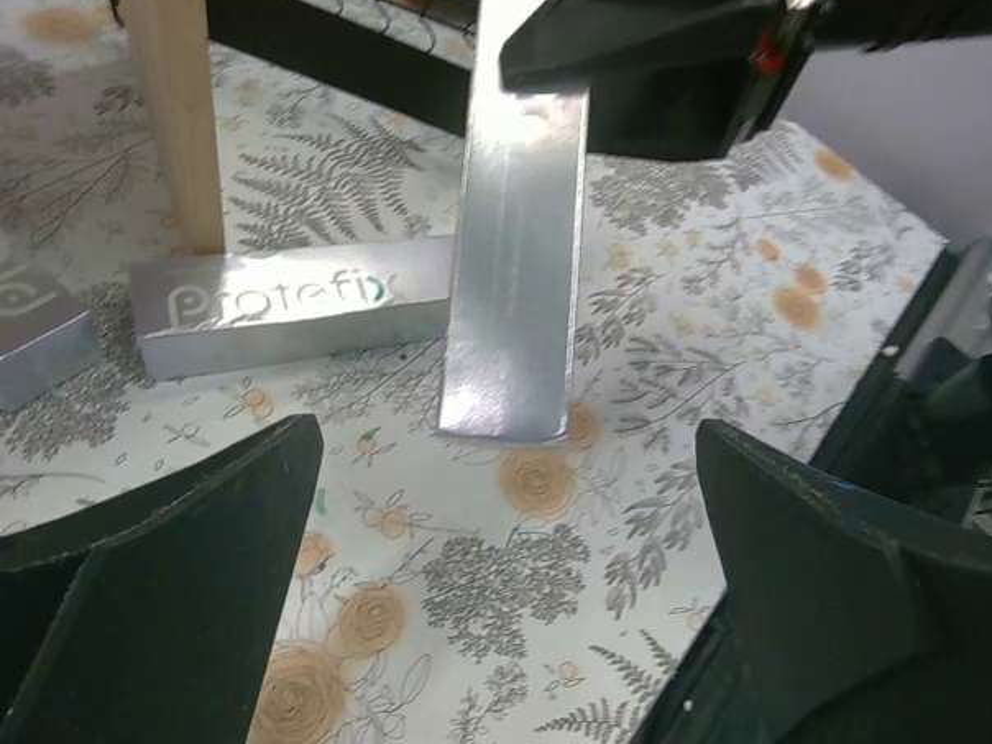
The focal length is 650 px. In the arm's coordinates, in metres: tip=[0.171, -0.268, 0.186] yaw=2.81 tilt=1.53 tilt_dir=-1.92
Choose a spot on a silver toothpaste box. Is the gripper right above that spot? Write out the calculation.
Silver toothpaste box: pixel (227, 312)
Spot straight below the gripper: (386, 618)
Gap right in the image ≈ -0.093 m
Gap up in the image ≈ 0.113 m
Image right, in the arm's axes = (cos(yaw), sin(yaw)) = (cos(2.81), sin(2.81)) = (-0.946, 0.326)
Image up, in the arm's axes = (-sin(yaw), cos(yaw)) = (-0.326, -0.946)
Move = gap right × image right + gap up × image up = -0.093 × (-0.946, 0.326) + 0.113 × (-0.326, -0.946) = (0.051, -0.137) m
New position = tip + move = (0.171, -0.268) + (0.051, -0.137) = (0.222, -0.405) m
Distance to move = √(0.051² + (-0.137)²) = 0.146 m
Lined up (within 0.02 m)? 0.146 ≥ 0.02, so no
